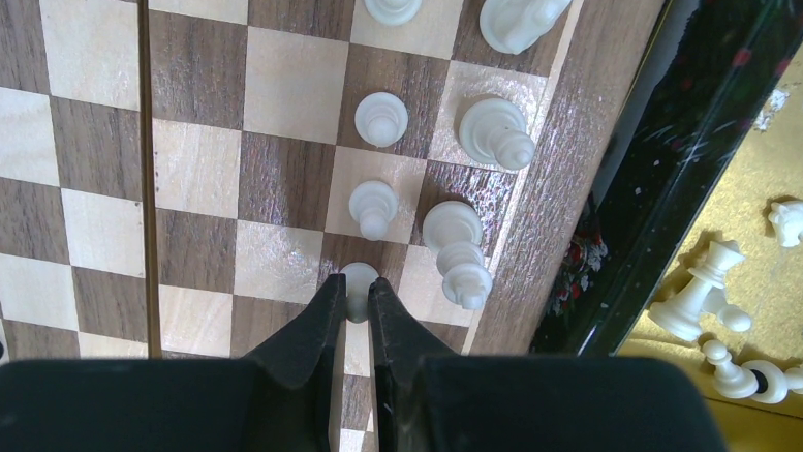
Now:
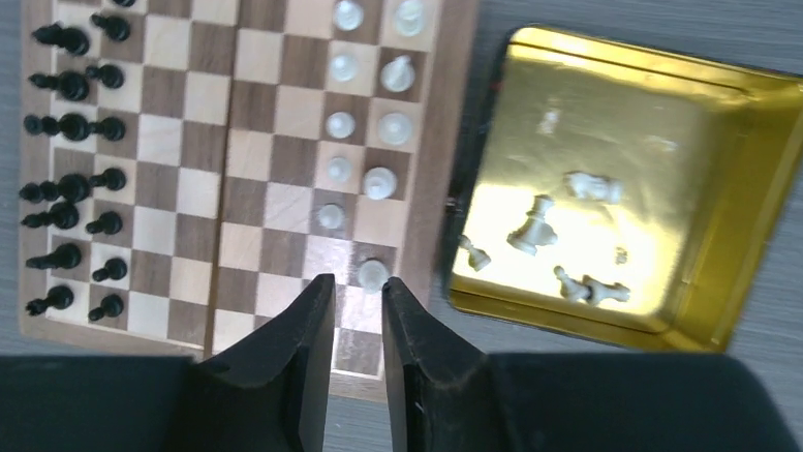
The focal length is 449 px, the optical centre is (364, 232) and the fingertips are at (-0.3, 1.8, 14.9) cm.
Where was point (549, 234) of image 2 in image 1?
[721, 307]
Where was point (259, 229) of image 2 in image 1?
[226, 295]
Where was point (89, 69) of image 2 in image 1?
out of view
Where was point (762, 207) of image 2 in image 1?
out of view
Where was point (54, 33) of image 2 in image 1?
out of view
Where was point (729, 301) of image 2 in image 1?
out of view
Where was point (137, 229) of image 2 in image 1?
[5, 289]
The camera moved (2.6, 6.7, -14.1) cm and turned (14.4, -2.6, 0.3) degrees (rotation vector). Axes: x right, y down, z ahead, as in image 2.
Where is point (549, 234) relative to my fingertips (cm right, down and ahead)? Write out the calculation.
In image 1: (721, 307)
Lens distortion: small
Corrected for the turn = (721, 307) rotated by (-14.4, 2.6, -0.3) degrees = (787, 434)
Disparity in x = 787 - 549 = 238 px
Pixels from centre = 787 - 364 = 423 px
Depth = (focal length · move right - pixels from centre · move ahead) / disparity = (449 · 2.6 - 423 · (-14.1)) / 238 = (1167.4 - (-5964.3)) / 238 = 7131.7 / 238 = 30.0 cm
Right of the camera ≈ 12.5 cm
Down from the camera ≈ 0.2 cm
Offset = (right, down, depth) - fingertips = (12.5, 0.2, 30.0) - (-0.3, 1.8, 14.9) = (12.8, -1.6, 15.1) cm
If I closed now, would that point be between the fingertips? no
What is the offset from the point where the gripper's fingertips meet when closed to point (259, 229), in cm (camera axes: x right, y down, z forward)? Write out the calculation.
In image 1: (226, 295)
Lens distortion: small
Corrected for the turn = (226, 295) rotated by (-14.4, 2.6, -0.3) degrees = (240, 416)
Disparity in y = 416 - 229 = 187 px
Pixels from centre = 416 - 232 = 184 px
Depth = (focal length · move down - pixels from centre · move ahead) / disparity = (449 · 6.7 - 184 · (-14.1)) / 187 = (3008.3 - (-2594.4)) / 187 = 5602.7 / 187 = 30.0 cm
Right of the camera = (x - centre x) · depth / focal length = (259 - 364) · 30.0 / 449 = -7.0 cm
Down from the camera = (y - centre y) · depth / focal length = (229 - 232) · 30.0 / 449 = -0.2 cm
Offset = (right, down, depth) - fingertips = (-7.0, -0.2, 30.0) - (-0.3, 1.8, 14.9) = (-6.7, -2.0, 15.1) cm
If I closed now, would that point be between the fingertips? no
